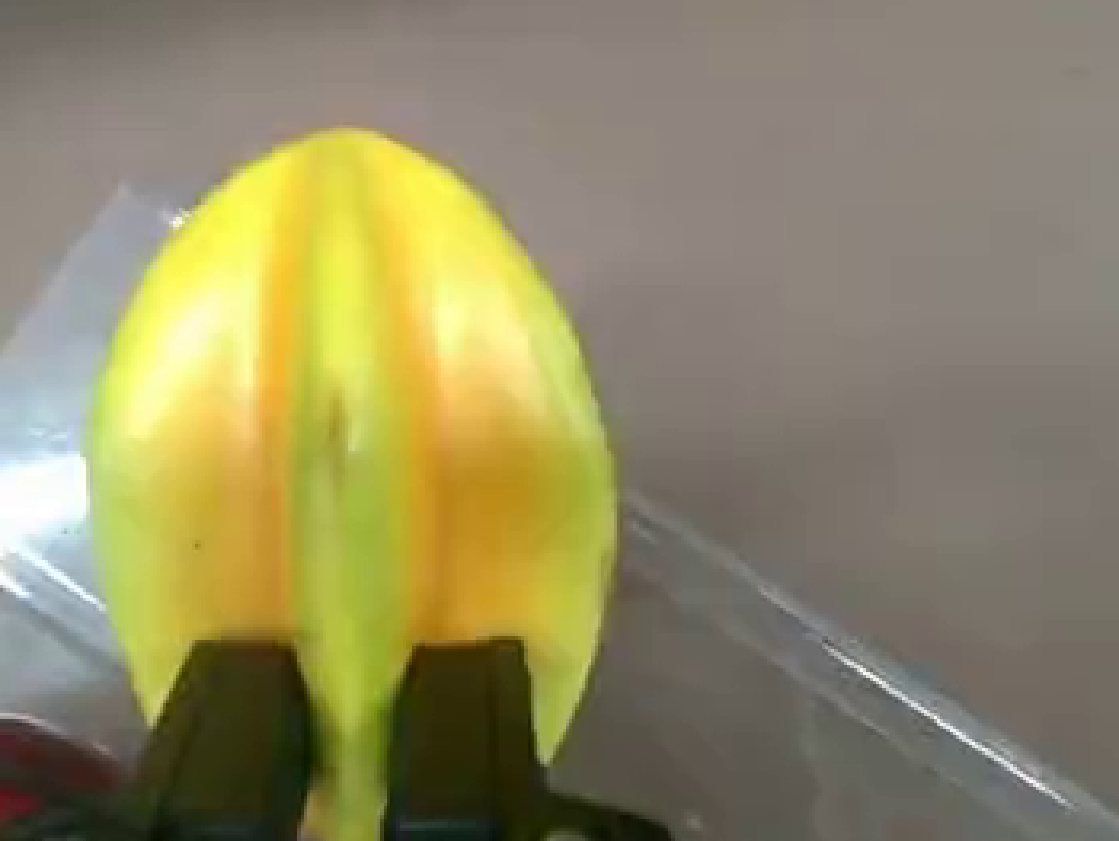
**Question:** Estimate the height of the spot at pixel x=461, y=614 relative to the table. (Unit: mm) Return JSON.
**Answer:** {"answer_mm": 219}

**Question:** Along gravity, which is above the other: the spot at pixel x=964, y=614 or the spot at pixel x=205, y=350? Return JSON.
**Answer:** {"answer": "spot at pixel x=205, y=350"}

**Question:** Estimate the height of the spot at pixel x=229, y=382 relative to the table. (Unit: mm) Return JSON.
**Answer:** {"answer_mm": 223}

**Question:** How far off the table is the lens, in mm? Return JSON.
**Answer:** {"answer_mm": 371}

